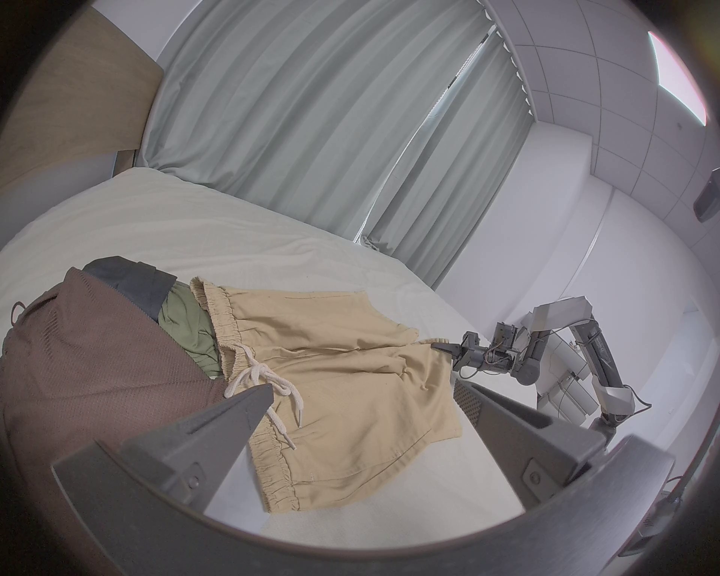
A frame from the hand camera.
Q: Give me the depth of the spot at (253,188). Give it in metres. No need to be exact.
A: 0.91 metres
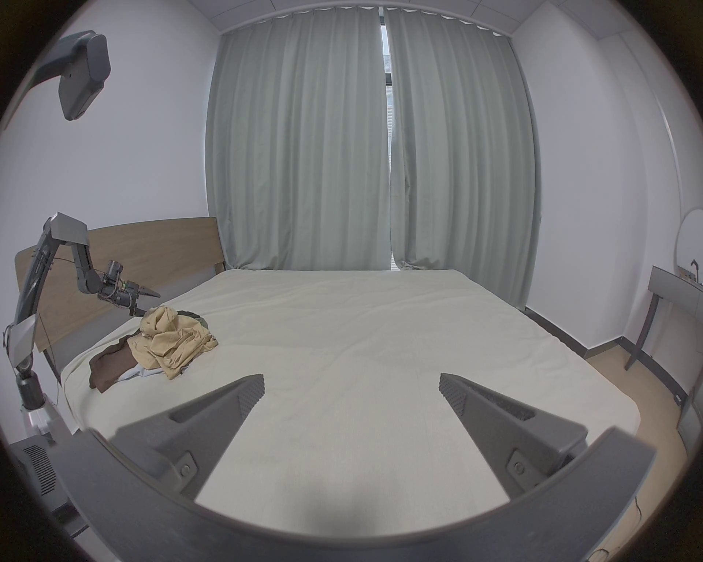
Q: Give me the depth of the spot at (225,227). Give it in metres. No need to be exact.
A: 1.41 metres
